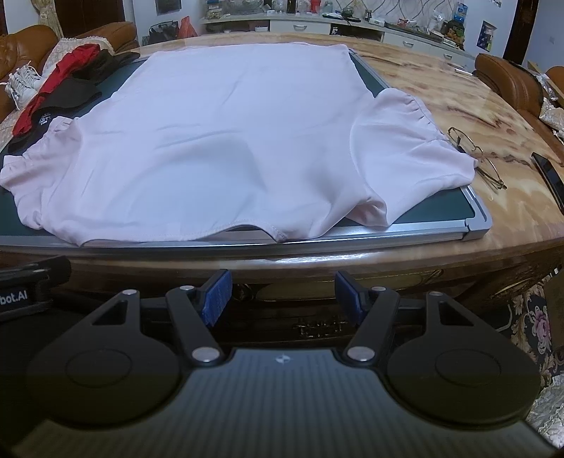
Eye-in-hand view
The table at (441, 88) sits 50 cm from the camera.
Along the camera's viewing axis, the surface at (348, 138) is 27 cm out.
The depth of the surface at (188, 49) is 49 cm.
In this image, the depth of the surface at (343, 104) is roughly 32 cm.
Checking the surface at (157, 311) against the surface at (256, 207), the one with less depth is the surface at (157, 311).
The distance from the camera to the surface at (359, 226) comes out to 22 cm.
